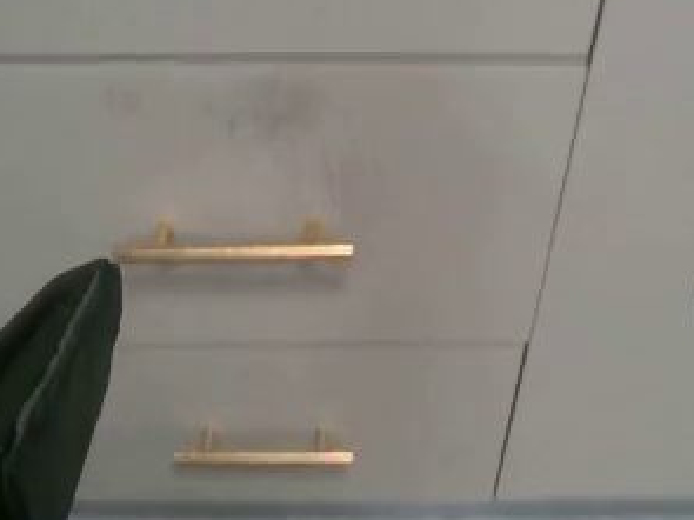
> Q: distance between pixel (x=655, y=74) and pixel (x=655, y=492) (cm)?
48.5 cm
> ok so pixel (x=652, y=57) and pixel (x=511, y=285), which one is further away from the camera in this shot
pixel (x=511, y=285)
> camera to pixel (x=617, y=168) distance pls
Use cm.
47.7 cm
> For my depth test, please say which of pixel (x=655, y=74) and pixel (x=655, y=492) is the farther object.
pixel (x=655, y=492)
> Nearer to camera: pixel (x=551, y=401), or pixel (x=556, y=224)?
pixel (x=556, y=224)
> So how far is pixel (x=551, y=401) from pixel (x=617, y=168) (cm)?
23.9 cm
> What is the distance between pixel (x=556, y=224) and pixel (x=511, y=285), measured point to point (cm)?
6.0 cm
